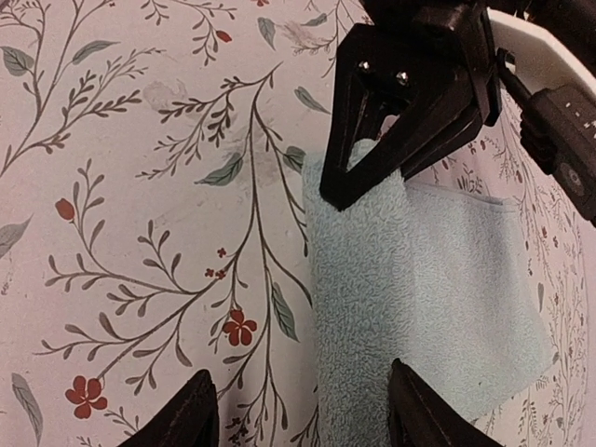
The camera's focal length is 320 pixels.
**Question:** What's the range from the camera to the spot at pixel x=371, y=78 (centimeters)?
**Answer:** 13.2

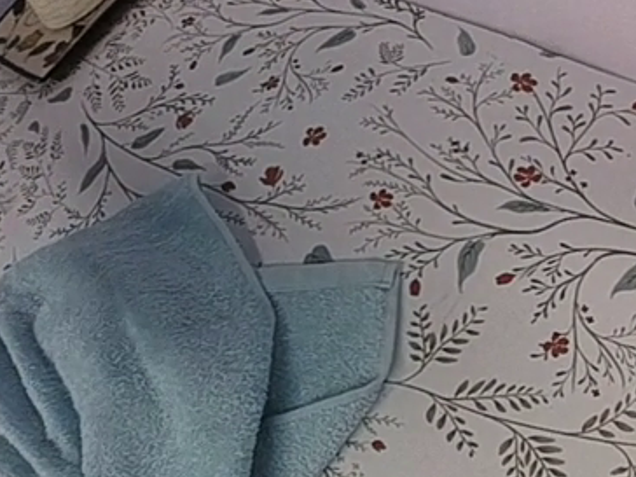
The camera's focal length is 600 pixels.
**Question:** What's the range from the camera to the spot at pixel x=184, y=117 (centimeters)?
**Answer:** 45.9

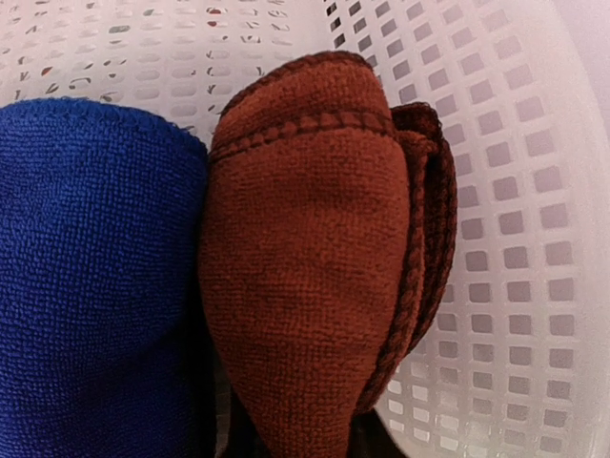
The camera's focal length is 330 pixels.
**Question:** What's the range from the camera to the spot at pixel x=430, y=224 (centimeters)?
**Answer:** 7.9

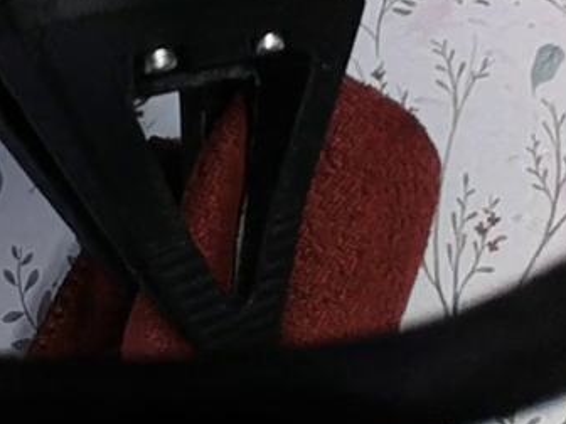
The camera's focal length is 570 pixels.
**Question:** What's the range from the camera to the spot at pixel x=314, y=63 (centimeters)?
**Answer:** 10.5

